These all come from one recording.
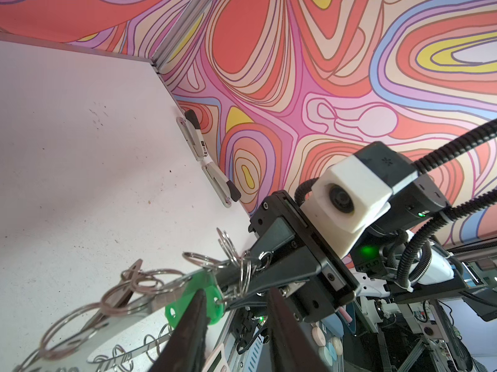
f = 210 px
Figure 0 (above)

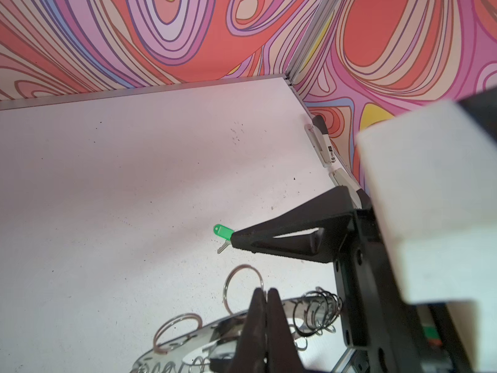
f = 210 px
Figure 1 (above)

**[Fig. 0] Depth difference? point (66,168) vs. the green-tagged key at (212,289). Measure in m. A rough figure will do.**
0.25

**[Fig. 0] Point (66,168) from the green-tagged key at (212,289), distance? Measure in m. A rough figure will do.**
0.41

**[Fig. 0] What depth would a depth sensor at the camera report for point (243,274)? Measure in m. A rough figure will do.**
0.14

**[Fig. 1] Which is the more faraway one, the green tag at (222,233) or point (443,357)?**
green tag at (222,233)

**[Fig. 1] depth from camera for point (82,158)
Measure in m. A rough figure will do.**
0.43

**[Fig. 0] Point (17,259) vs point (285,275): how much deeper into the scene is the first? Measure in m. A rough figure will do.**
0.11

